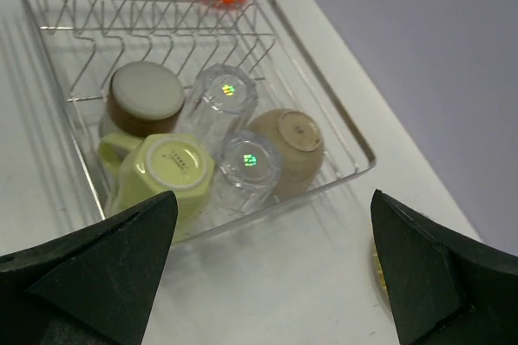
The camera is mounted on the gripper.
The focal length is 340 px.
Compared with panning right, does panning the camera left carry more or less chance of the rack at x=88, y=33 blocking the middle of the view?
More

After a quarter turn to the left, which edge would the cup at x=160, y=163 be closer to, the bottom or top?
Bottom

To slide the rack at x=88, y=33 to the nearest side edge of the photo, which way should it move, left or right?
Left

